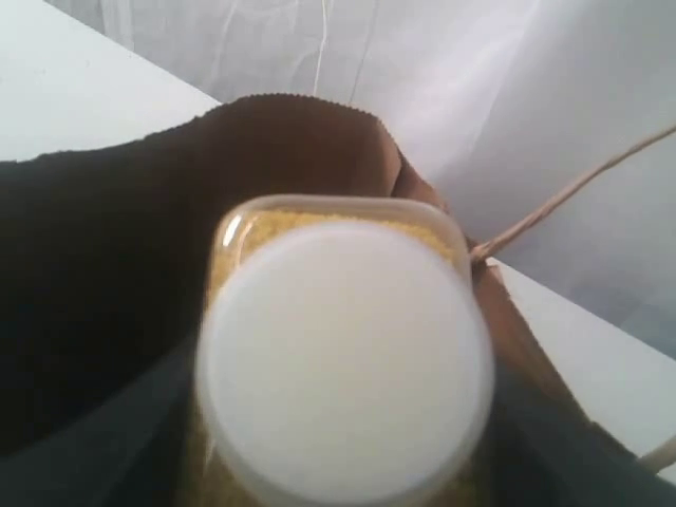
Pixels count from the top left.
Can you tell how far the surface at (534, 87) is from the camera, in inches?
19.5
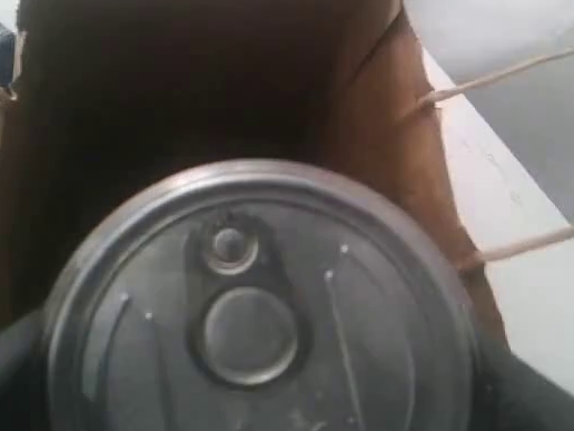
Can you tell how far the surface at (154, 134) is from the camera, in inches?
12.9
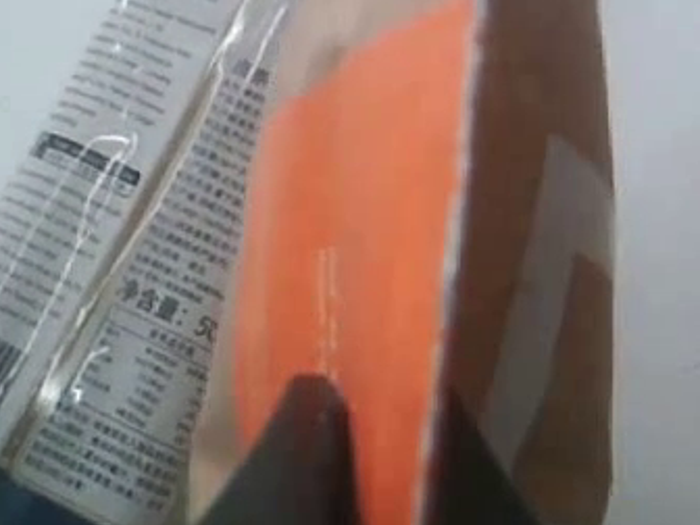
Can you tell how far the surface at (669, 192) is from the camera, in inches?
11.8
